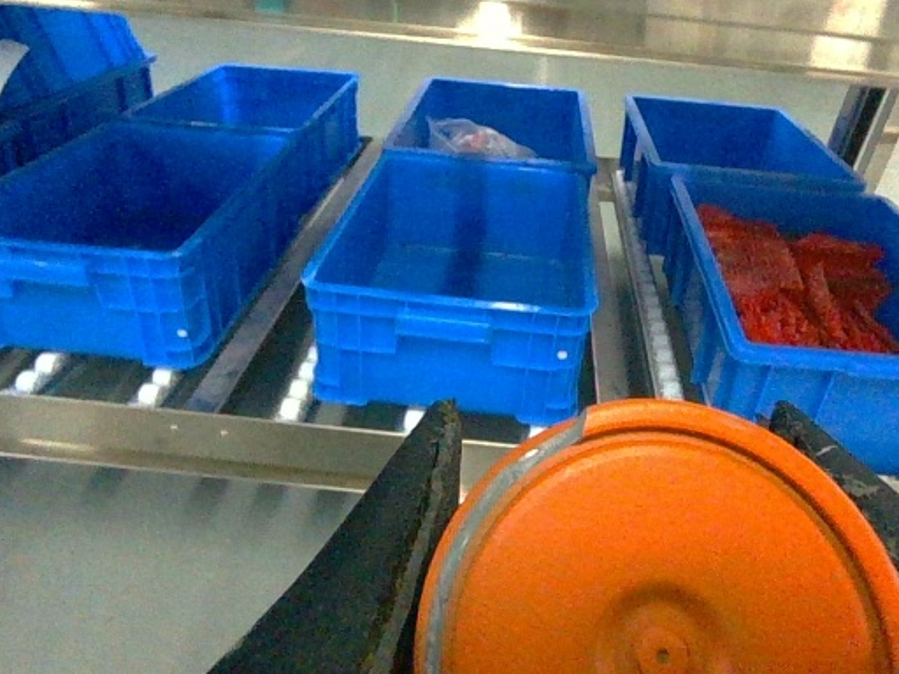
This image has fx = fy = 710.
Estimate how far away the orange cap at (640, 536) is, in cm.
6.8
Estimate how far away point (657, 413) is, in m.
0.071
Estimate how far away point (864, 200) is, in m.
1.105
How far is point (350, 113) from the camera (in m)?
1.470
